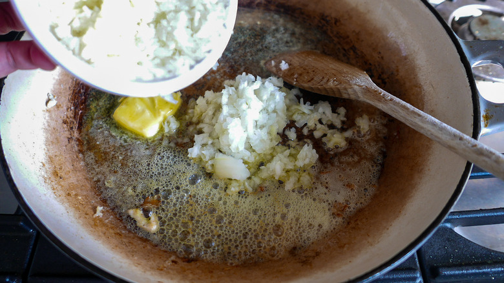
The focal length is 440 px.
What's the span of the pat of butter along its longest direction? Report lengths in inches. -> Around 1.9 inches, longest side.
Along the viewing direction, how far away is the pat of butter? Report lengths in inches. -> 12.9 inches from the camera.
